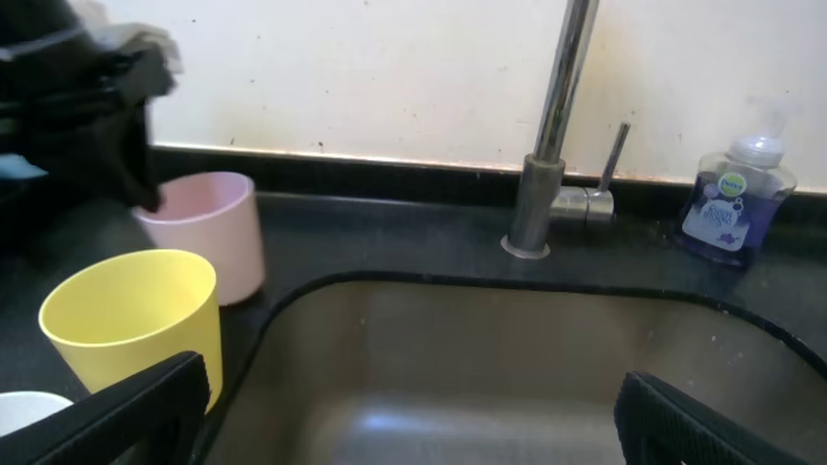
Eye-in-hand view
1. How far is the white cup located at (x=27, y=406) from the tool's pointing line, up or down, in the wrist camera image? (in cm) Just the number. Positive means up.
-12.2
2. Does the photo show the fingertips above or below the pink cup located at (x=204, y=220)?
below
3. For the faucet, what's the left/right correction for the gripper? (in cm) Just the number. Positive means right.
12.2
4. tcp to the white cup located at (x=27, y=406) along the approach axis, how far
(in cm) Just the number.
9.1
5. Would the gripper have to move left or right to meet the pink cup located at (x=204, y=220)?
left
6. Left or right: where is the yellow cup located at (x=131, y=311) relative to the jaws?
left
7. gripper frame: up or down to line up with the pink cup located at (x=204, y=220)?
down
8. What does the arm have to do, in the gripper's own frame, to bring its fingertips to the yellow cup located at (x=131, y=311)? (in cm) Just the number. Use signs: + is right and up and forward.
(-16.5, -7.8, 12.2)
